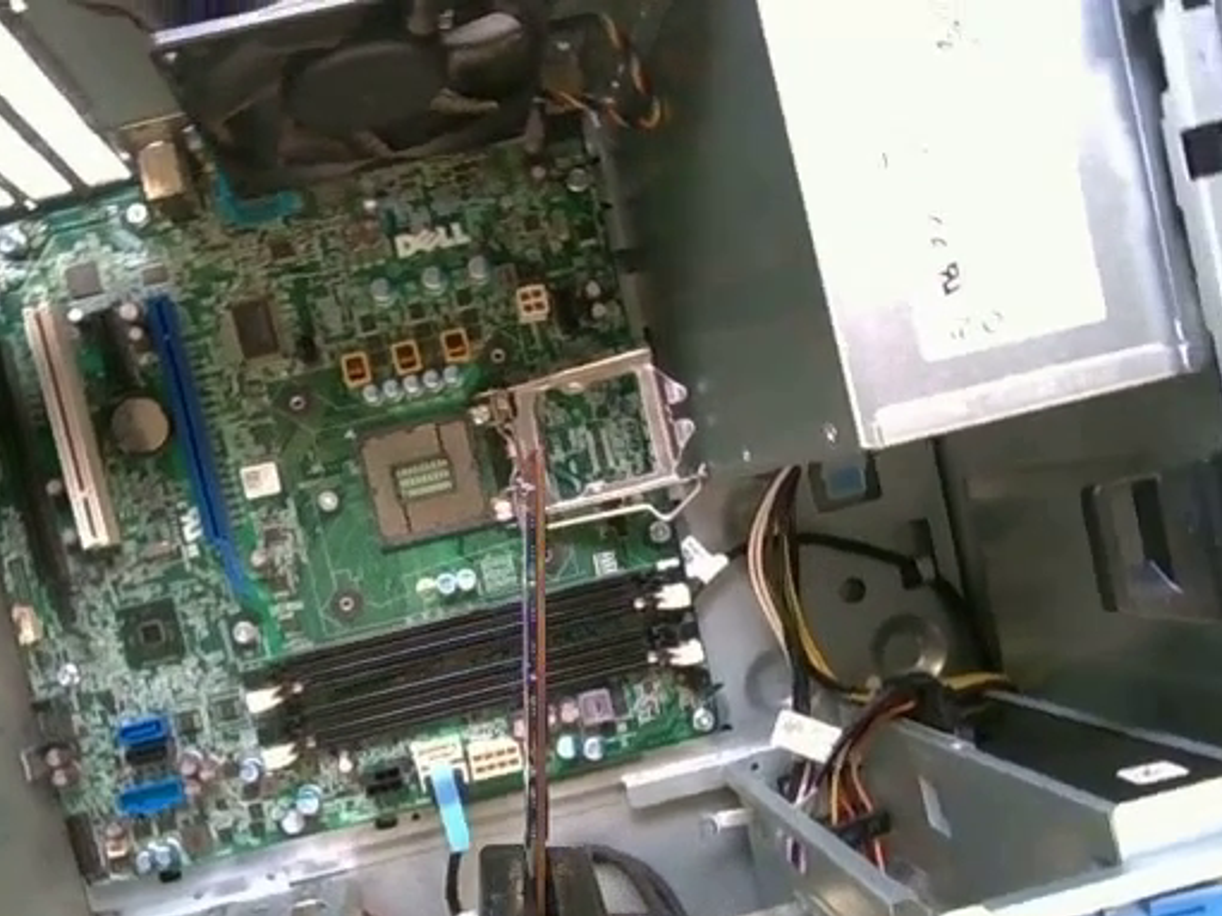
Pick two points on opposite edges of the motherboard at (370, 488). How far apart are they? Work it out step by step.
True size ~ 25.1 cm
Endpoints: (1, 565), (685, 423)
Size in pixels = sqrt((685 - 1)**2 + (565 - 423)**2) = 699 px
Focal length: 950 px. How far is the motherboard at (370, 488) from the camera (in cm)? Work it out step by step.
Distance = focal length * true size / size in pixels = 950 * 25.1 / 699 = 34.1 cm
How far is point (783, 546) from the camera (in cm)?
34.9
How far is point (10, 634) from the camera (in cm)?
34.5
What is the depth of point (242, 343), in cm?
34.1
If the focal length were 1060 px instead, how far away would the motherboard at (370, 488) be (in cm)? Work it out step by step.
Distance = focal length * true size / size in pixels = 1060 * 25.1 / 699 = 38.1 cm
